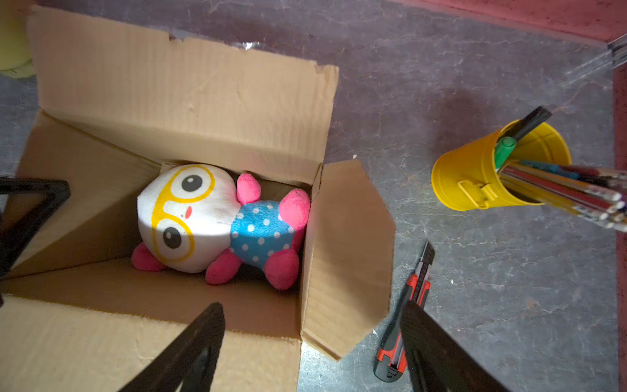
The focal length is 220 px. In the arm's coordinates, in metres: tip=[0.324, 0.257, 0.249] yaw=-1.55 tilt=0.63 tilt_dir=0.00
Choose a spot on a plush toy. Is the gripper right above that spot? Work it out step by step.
Plush toy: at (211, 221)
Spot straight below the gripper: (306, 282)
Error right in the picture ≈ -0.104 m
Error up in the picture ≈ 0.043 m
Picture right, in the arm's axes = (cos(yaw), sin(yaw)) = (cos(-1.55), sin(-1.55)) = (0.021, -1.000)
Picture up, in the arm's axes = (-sin(yaw), cos(yaw)) = (1.000, 0.021)
Move = error right × picture right + error up × picture up = -0.104 × (0.021, -1.000) + 0.043 × (1.000, 0.021) = (0.041, 0.105) m
Target = tip + move = (0.324, 0.257) + (0.041, 0.105) = (0.365, 0.362) m
Distance to move = √(0.041² + 0.105²) = 0.113 m
Lined up (within 0.02 m)? 0.113 ≥ 0.02, so no
